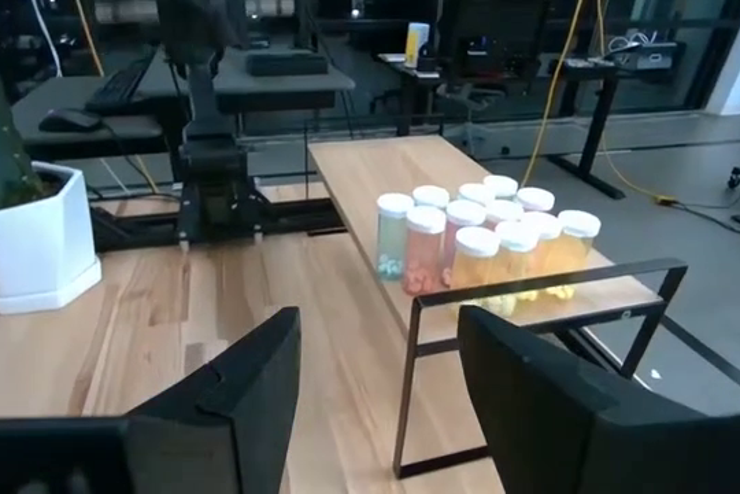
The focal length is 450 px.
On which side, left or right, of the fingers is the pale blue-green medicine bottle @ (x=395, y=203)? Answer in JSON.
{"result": "right"}
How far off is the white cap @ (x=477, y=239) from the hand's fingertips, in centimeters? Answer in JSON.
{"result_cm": 18.0}
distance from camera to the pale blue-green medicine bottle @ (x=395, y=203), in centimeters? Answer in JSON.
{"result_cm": 31.7}
